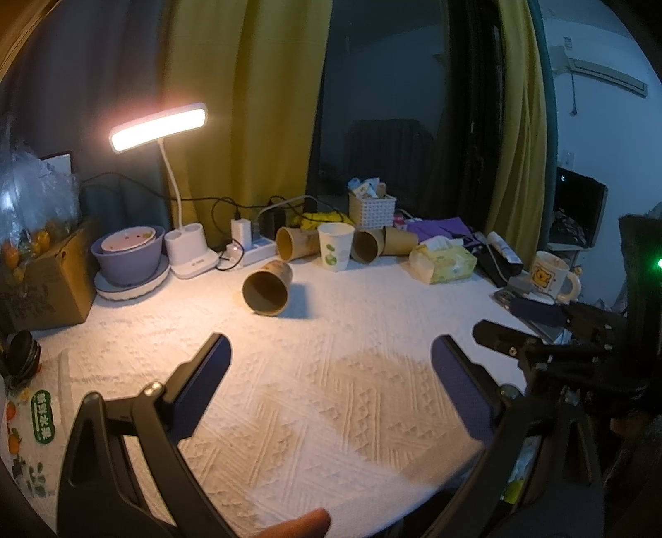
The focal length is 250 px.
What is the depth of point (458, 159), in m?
1.017
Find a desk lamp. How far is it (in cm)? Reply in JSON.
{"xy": [189, 255], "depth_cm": 46.8}
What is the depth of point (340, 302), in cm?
41.4
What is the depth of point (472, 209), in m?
1.049
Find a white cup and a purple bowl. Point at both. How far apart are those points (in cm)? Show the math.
White cup: pixel (336, 236), depth: about 46.5 cm
Purple bowl: pixel (127, 267), depth: about 33.7 cm
Difference in the image plane: about 36.7 cm
Depth difference = 46.5 - 33.7 = 12.8 cm
Total distance = sqrt(difference in the image plane^2 + depth difference^2) = sqrt(36.7^2 + 12.8^2) = 38.9 cm
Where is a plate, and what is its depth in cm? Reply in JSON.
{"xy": [111, 292], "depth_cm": 31.8}
